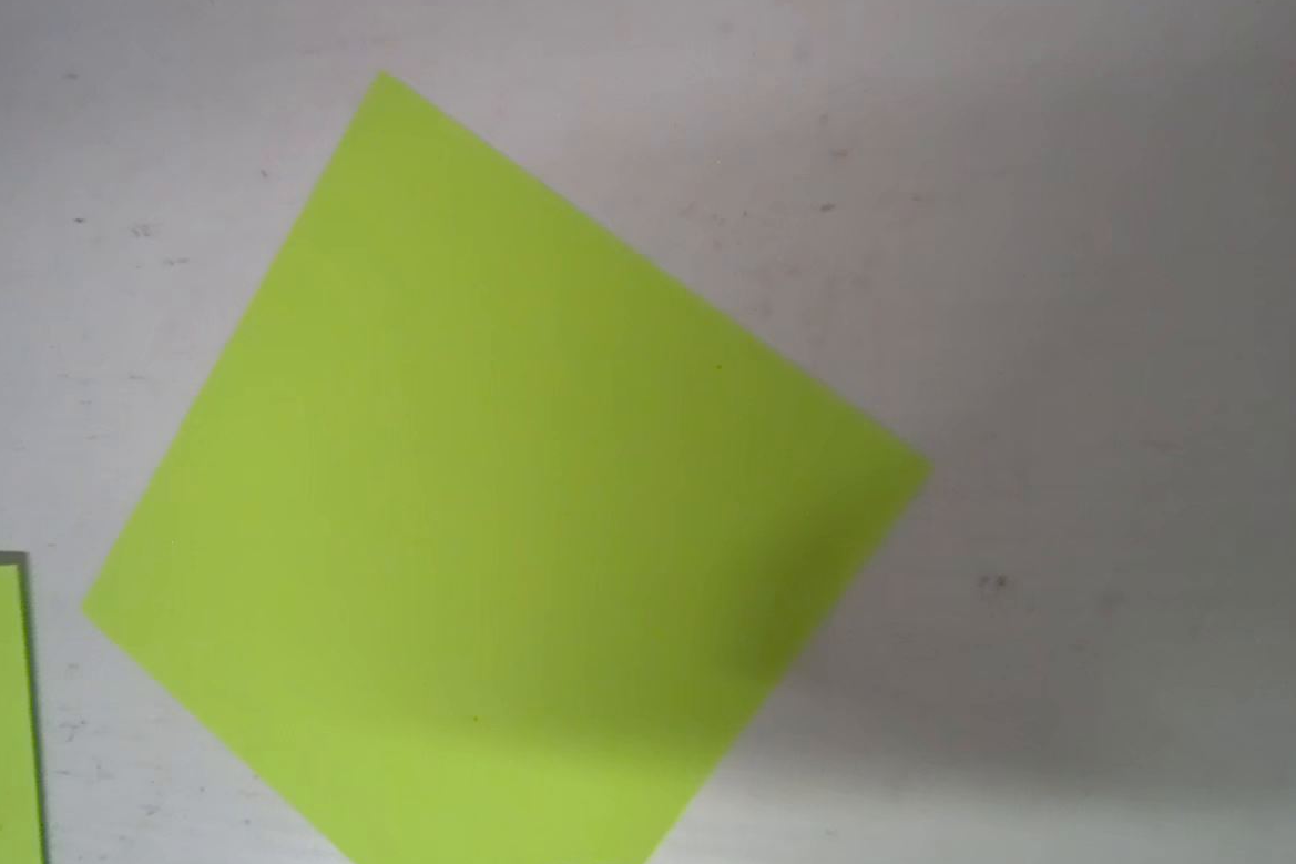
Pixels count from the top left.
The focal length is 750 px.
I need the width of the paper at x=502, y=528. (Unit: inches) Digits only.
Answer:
4.6
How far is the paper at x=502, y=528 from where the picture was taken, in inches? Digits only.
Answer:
5.3
